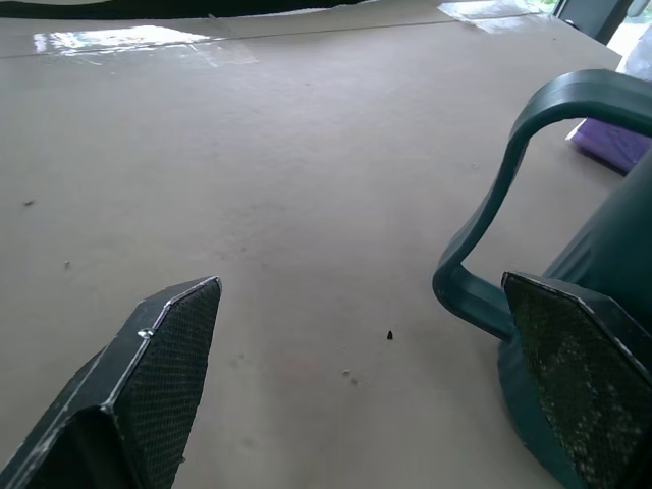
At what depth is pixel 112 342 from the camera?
0.221ft

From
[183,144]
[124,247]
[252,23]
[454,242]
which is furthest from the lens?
[252,23]

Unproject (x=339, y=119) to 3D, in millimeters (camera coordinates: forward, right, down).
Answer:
(213, 10, -66)

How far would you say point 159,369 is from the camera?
0.068 meters

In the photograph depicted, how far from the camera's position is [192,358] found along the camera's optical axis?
0.266 ft

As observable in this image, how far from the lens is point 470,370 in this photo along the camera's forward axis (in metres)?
0.124

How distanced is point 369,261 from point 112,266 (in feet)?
0.291

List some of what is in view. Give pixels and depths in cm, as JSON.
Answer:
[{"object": "teal loop handle", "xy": [496, 194], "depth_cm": 8.7}]

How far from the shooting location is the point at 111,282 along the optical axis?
0.422 ft

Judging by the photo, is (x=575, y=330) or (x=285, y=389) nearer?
(x=575, y=330)

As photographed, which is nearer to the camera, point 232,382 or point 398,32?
point 232,382

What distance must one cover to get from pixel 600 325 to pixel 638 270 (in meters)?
0.014

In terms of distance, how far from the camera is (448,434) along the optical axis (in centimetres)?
11.0

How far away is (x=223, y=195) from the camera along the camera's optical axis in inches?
6.45

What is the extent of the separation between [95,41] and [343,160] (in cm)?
17.7

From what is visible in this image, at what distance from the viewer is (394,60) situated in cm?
27.4

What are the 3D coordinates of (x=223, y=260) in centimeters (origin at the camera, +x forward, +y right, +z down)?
(14.2, -3.4, 0.6)

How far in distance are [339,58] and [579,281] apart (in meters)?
0.225
